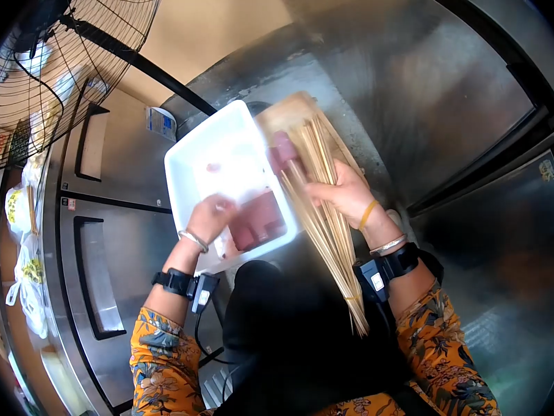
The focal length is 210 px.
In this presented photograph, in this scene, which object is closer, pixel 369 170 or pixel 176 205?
pixel 176 205

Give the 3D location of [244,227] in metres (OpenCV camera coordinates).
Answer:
(-0.070, 0.042, 0.451)

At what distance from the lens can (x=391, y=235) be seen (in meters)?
0.250

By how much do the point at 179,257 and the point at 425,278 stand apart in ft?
1.166

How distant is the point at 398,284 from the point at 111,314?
0.629 meters

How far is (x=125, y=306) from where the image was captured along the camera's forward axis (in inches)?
16.45

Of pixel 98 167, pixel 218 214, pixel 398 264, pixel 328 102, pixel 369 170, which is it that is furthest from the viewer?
pixel 328 102

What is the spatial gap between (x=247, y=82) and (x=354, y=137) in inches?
26.82

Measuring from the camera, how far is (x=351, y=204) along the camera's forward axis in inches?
10.46

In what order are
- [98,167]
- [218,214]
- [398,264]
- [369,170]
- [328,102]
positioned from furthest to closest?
[328,102]
[369,170]
[98,167]
[218,214]
[398,264]

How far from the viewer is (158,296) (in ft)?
0.859

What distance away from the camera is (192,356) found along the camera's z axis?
263 mm

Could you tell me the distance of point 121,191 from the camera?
61.7cm

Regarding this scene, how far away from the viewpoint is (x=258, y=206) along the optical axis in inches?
17.89

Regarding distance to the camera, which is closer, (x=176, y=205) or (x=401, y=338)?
(x=401, y=338)

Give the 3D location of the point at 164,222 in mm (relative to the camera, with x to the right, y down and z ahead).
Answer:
(-391, 47, 669)

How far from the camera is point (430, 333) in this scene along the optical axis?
0.197 m

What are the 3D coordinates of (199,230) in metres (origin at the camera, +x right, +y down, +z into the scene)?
(-0.124, 0.035, 0.324)

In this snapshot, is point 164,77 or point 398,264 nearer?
point 398,264

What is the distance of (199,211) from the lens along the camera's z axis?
0.342 m

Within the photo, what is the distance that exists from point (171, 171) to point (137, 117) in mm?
491

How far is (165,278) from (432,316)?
391 mm

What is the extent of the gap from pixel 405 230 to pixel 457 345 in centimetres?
61.8
